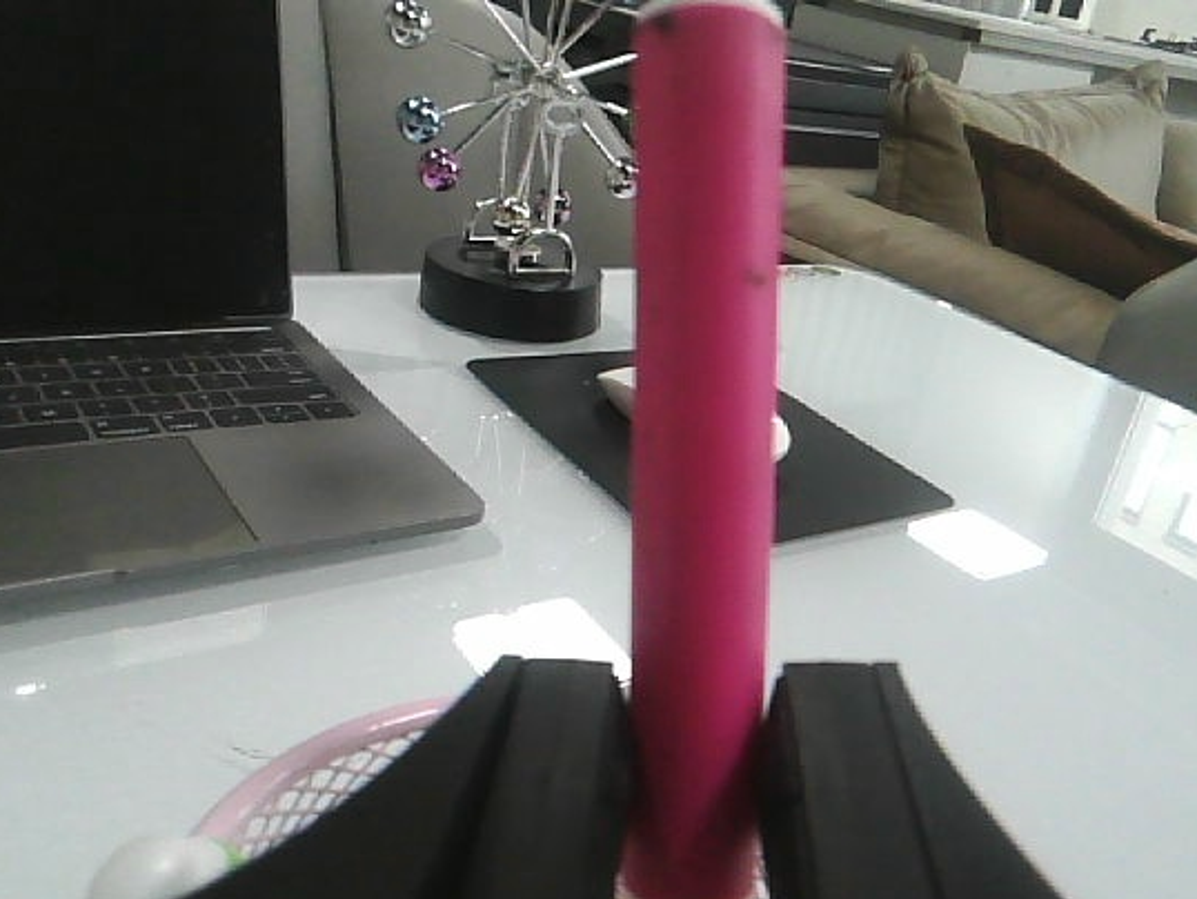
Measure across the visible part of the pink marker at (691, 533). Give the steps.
True size ≈ 1.3 cm
Edge pixels: (635, 533), (771, 535)
Size in pixels = √((771 − 635)² + (535 − 533)²) = 136 px
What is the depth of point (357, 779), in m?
0.287
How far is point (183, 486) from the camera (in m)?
0.391
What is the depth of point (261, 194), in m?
0.528
